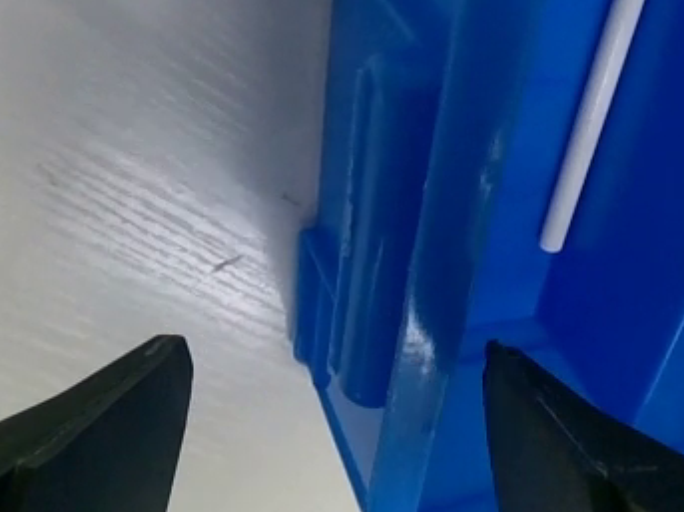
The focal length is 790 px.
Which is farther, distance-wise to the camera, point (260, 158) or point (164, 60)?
point (260, 158)

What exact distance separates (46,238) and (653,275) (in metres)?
0.156

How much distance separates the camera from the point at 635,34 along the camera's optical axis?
0.663ft

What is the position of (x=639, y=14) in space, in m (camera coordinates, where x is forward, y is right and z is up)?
(0.198, 0.076, 0.062)

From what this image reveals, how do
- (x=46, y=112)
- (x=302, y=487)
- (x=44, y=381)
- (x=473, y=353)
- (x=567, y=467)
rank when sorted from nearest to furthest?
(x=567, y=467), (x=46, y=112), (x=44, y=381), (x=473, y=353), (x=302, y=487)

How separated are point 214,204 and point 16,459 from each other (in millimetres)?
122

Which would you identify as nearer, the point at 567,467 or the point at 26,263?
the point at 567,467

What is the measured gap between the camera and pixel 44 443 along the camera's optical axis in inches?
3.65

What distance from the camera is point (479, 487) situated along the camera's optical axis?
21.1 cm

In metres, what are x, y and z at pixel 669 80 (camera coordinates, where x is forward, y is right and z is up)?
(0.192, 0.081, 0.043)

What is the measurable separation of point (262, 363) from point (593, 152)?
0.119m

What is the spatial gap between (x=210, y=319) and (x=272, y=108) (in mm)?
69

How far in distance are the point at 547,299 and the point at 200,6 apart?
147 mm

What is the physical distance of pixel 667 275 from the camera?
0.200 metres

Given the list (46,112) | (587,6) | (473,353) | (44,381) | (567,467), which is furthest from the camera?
(473,353)

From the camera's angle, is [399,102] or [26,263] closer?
[399,102]

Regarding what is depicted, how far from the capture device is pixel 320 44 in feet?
0.608

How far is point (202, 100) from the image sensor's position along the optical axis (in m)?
0.185

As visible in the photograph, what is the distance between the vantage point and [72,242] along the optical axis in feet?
0.649

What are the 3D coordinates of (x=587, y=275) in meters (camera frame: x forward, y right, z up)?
(0.234, 0.074, -0.006)

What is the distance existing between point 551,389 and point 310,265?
0.112 meters

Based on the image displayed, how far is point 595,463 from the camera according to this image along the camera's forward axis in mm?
85

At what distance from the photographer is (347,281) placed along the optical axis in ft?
0.505
